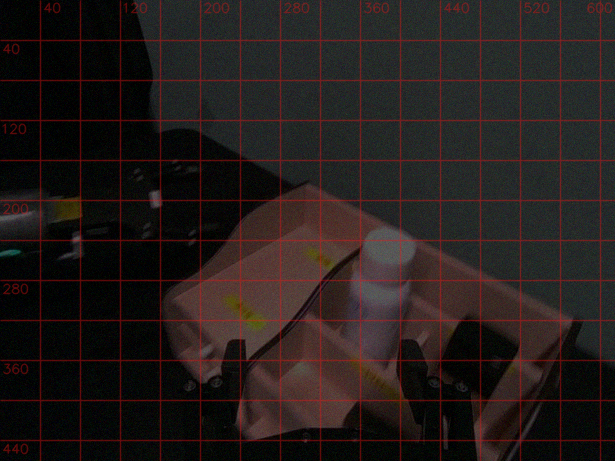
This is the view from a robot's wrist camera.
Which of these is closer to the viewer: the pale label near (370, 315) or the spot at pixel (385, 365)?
Should be the pale label near (370, 315).
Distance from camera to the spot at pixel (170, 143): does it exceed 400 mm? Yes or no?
yes
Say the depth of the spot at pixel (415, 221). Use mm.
Around 531 mm.
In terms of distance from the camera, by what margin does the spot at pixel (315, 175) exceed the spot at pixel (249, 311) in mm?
Something like 309 mm.
